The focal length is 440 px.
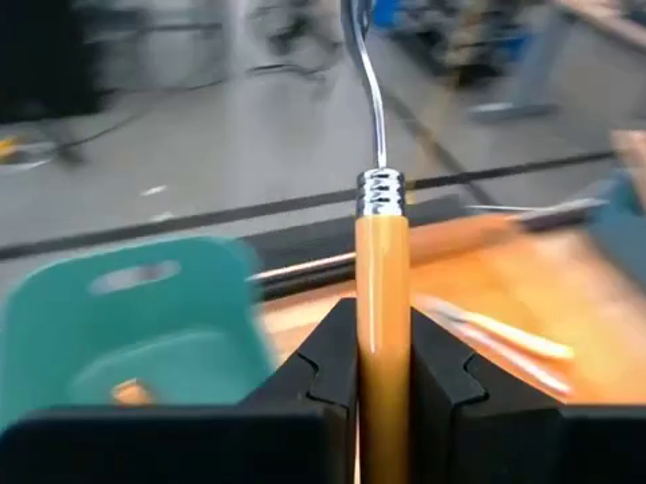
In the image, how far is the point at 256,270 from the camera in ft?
1.657

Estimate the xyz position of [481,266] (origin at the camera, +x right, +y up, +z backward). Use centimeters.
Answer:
(20.8, -3.3, -56.9)

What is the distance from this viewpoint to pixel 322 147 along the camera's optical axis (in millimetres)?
2267

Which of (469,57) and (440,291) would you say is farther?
(469,57)

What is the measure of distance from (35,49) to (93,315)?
2.047 m

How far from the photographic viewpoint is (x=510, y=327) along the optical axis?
19.17 inches

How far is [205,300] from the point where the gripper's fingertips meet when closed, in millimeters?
330

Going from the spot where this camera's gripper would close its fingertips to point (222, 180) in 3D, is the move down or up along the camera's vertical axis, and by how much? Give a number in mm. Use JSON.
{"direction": "up", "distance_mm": 294}

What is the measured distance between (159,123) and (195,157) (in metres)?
0.351

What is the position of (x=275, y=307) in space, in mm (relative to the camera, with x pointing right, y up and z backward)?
(-52, -71, -479)

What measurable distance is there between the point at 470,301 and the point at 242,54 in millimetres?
2612

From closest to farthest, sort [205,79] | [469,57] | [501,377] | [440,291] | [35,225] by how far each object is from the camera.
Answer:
[501,377] → [440,291] → [35,225] → [205,79] → [469,57]

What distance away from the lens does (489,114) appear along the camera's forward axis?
8.906 ft

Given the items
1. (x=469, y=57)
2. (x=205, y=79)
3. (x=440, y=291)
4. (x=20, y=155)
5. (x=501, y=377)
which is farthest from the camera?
(x=469, y=57)

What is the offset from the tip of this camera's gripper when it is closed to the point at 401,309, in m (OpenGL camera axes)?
(0.002, 0.007, 0.027)

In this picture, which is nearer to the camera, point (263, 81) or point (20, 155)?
point (20, 155)

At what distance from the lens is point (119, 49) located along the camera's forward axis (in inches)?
91.57

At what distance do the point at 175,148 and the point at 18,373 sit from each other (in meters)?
1.921

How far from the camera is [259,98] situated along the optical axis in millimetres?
2524

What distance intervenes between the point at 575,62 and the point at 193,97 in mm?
2976

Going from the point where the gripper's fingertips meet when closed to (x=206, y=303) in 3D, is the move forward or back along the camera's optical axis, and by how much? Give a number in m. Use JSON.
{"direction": "forward", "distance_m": 0.307}

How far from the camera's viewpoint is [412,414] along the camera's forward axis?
0.257 feet

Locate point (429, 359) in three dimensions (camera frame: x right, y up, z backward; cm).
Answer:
(1.8, -2.0, -7.3)

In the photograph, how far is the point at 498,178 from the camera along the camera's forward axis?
228.7cm

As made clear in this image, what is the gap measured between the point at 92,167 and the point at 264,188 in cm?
74.7

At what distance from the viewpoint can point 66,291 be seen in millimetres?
348

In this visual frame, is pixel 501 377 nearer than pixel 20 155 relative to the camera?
Yes
